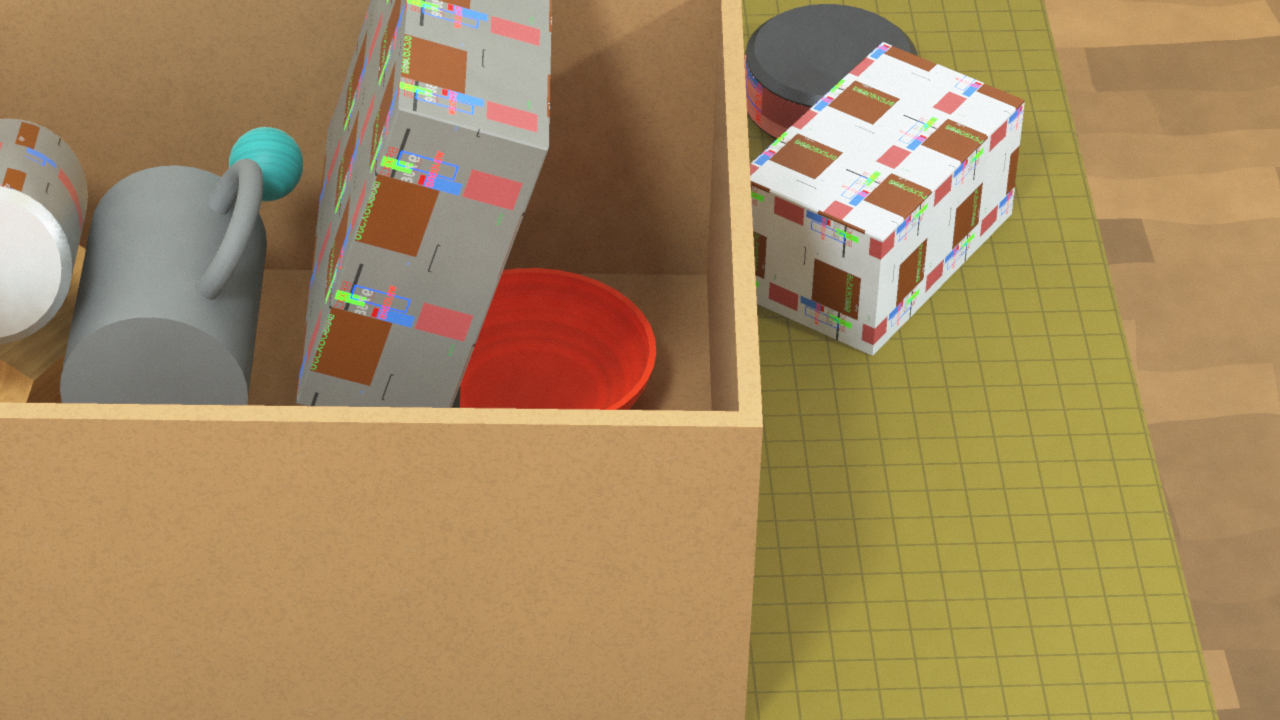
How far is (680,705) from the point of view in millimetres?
1484

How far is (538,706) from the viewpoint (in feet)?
4.868

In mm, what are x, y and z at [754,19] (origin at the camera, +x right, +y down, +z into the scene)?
(59, -174, 1875)

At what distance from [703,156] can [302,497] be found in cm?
33.8

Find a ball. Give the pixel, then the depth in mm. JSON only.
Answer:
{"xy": [271, 159], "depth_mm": 1546}

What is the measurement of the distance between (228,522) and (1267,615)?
1169mm

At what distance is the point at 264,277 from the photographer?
170.5cm

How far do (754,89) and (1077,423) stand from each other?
25.8 centimetres

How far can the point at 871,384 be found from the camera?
1.663 metres

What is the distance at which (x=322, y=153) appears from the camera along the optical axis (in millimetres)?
1665

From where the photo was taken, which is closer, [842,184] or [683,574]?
[683,574]

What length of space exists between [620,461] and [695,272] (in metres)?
0.329

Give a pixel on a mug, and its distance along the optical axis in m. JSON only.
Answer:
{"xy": [169, 290], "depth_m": 1.478}

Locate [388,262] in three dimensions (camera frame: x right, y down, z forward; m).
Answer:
(-0.098, -0.038, 1.423)

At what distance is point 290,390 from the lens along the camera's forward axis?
64.79 inches

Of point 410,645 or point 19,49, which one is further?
point 19,49

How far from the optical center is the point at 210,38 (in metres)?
1.622

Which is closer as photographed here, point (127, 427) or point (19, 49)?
point (127, 427)

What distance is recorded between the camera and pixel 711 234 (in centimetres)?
166.7
